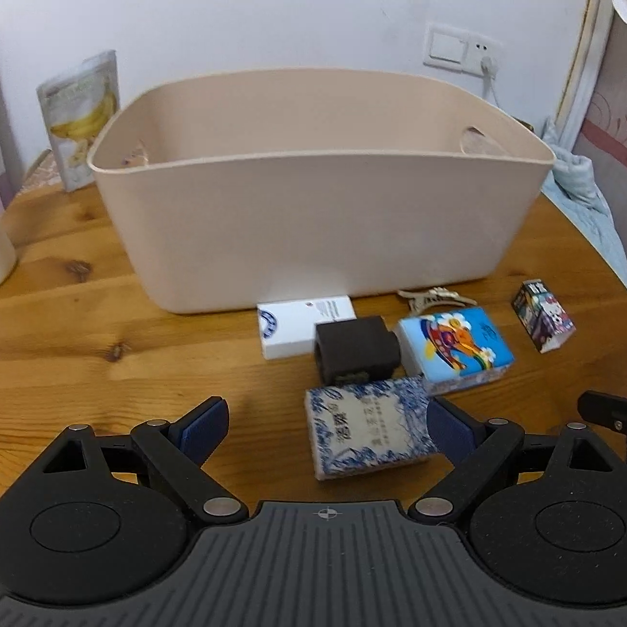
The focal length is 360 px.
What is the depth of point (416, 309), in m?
0.238
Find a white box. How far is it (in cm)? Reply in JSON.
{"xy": [291, 325], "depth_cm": 21.5}
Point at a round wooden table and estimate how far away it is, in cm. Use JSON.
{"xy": [88, 347], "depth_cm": 20.9}
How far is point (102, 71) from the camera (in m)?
0.287
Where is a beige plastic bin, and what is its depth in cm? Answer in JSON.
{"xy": [315, 192], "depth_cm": 16.2}
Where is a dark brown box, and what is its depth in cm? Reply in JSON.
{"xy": [356, 349], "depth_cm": 18.9}
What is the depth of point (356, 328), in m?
0.197
